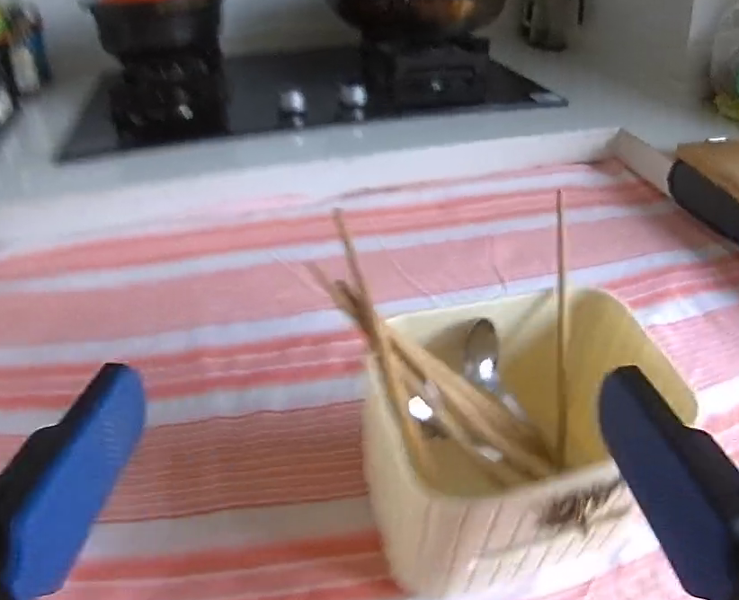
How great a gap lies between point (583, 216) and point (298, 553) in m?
0.493

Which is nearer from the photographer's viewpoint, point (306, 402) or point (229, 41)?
point (306, 402)

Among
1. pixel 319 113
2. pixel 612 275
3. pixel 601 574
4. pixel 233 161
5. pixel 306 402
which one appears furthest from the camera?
pixel 319 113

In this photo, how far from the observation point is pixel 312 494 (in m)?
0.350

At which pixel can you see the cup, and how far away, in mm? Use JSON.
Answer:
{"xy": [449, 541], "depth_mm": 238}

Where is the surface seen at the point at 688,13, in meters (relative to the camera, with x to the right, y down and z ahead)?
(0.547, -0.463, 0.732)

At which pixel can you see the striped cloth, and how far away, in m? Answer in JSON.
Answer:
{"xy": [194, 302], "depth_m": 0.497}

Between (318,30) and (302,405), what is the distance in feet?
2.939

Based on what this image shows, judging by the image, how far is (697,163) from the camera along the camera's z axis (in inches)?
23.32

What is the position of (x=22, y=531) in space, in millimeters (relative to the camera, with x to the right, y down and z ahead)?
(-52, 37, 67)

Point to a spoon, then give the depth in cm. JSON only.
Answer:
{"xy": [482, 356], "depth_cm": 31.7}

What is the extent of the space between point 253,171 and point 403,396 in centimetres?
39.9

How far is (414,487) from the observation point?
22.8cm

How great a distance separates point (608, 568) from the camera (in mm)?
299

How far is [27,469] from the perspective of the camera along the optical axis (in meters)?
0.078

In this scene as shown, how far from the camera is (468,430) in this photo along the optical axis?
0.304 metres

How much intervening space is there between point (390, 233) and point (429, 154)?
5.05 inches

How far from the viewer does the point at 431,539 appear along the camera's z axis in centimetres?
24.2

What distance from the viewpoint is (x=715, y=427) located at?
0.373m

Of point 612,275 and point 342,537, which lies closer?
point 342,537
